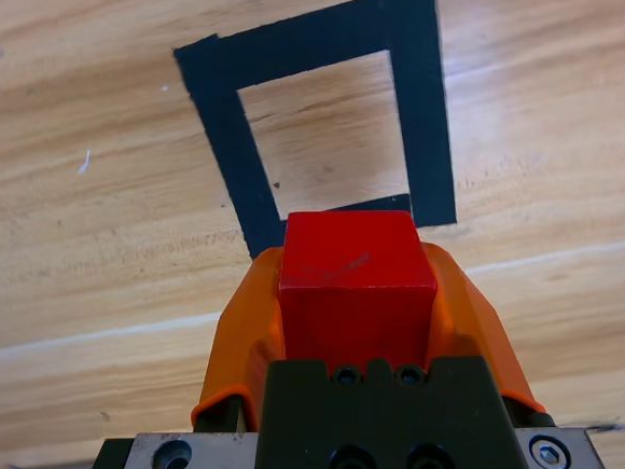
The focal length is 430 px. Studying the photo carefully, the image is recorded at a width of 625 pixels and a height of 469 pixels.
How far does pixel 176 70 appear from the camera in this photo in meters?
0.172

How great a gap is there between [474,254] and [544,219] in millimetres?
36

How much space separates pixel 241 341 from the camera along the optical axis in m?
0.099

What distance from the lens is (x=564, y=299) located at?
21.8 cm

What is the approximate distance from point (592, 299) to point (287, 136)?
0.179 m

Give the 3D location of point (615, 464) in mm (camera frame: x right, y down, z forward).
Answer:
(211, 160, 285)

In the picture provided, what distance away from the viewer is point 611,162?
0.180 meters

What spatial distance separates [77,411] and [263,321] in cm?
25.2

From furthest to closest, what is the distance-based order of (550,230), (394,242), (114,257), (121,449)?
(114,257)
(550,230)
(394,242)
(121,449)

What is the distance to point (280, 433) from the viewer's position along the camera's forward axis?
67 mm

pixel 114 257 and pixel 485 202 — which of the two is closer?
pixel 485 202

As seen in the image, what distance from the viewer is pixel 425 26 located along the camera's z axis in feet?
0.521

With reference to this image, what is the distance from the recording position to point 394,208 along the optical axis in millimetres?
197

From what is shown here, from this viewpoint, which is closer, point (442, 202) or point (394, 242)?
point (394, 242)

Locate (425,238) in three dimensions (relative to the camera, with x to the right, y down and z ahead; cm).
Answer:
(5.5, 0.2, 20.4)

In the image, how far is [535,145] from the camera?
0.586 feet

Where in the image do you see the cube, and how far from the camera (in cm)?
(356, 283), 10.6 cm

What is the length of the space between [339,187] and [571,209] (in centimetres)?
10.8
